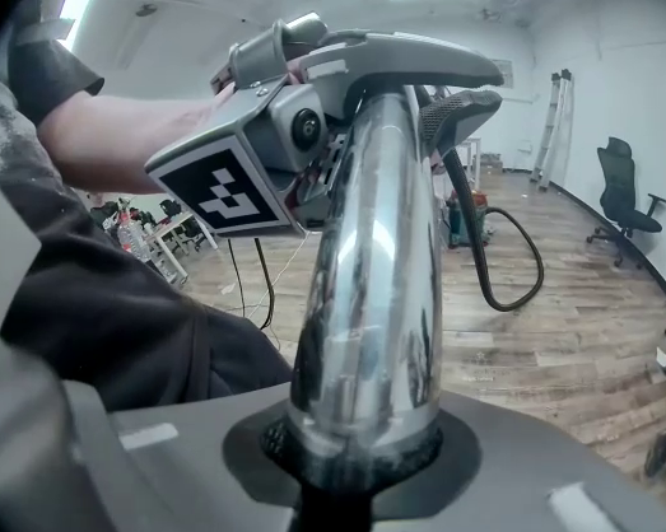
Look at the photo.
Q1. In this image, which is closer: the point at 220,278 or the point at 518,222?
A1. the point at 518,222

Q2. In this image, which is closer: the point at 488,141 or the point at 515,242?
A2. the point at 515,242

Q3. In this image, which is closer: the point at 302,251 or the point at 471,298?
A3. the point at 471,298

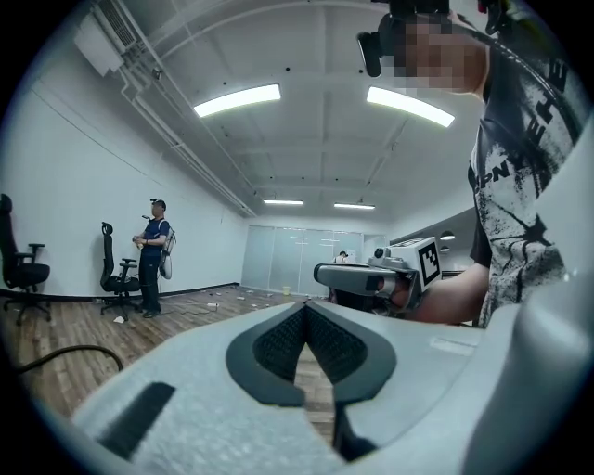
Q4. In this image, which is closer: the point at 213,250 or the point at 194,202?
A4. the point at 194,202

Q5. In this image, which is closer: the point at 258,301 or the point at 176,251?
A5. the point at 176,251

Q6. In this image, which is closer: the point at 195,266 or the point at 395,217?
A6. the point at 195,266

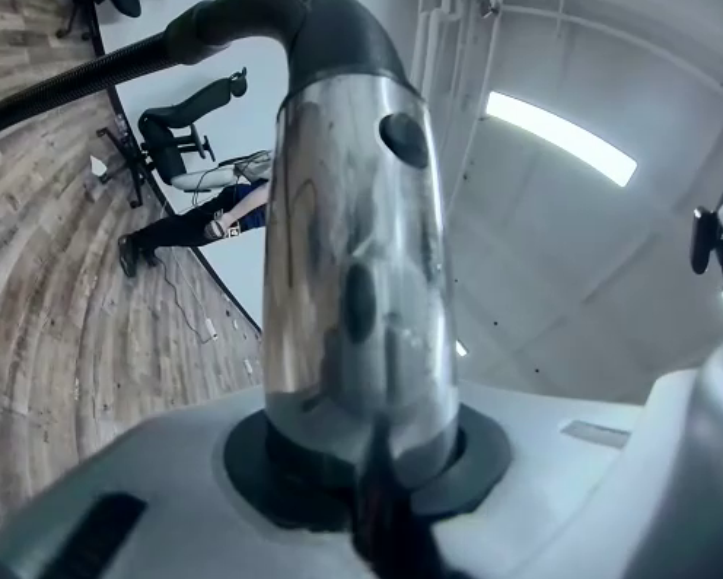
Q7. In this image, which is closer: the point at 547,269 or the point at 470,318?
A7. the point at 547,269

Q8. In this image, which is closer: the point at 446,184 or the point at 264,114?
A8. the point at 264,114

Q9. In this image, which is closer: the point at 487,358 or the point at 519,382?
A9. the point at 519,382

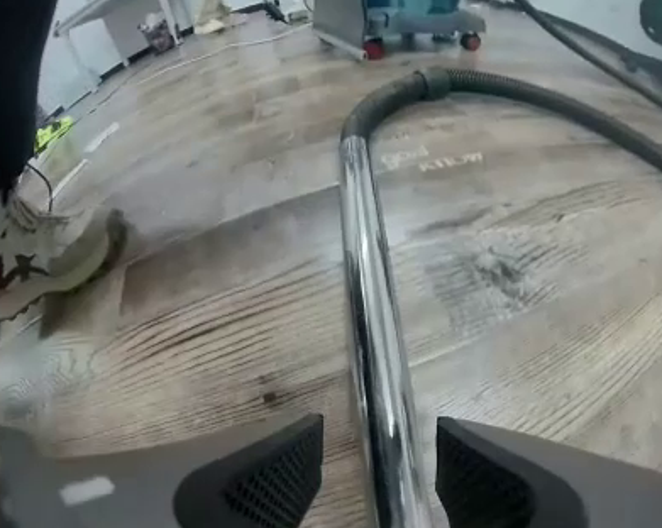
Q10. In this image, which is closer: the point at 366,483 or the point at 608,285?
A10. the point at 366,483

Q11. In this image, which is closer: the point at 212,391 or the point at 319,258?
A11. the point at 212,391

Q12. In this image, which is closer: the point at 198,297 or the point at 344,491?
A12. the point at 344,491

